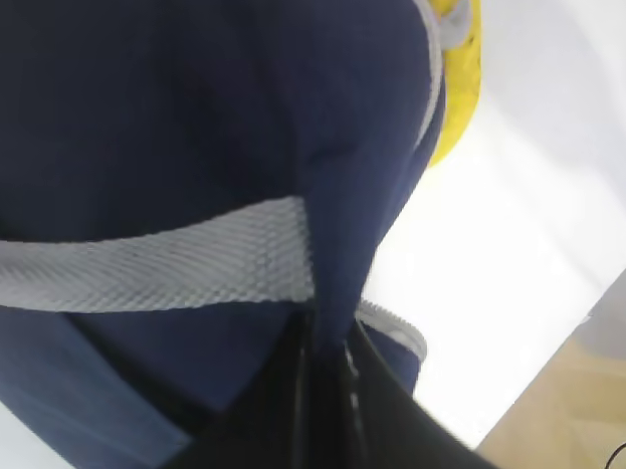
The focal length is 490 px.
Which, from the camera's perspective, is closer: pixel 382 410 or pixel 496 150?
pixel 382 410

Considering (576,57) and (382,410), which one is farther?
(576,57)

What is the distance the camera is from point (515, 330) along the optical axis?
37.8cm

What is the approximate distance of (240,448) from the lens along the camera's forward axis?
6.8 centimetres

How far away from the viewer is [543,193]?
15.83 inches

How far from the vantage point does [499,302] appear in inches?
14.76

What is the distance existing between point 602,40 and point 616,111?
0.219 feet

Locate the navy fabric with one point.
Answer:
(192, 94)

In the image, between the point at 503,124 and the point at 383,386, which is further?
the point at 503,124

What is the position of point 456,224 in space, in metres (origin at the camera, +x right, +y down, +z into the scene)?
(0.106, -0.007, 0.365)

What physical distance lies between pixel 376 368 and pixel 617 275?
0.417 metres

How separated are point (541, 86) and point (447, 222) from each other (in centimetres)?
15.5

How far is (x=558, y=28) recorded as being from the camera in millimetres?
427

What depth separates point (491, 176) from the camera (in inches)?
15.06

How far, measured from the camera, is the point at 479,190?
1.235 ft

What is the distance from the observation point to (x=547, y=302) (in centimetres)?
39.3

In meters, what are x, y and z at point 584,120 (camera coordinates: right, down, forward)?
(0.235, -0.099, 0.429)

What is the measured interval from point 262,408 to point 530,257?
14.12 inches
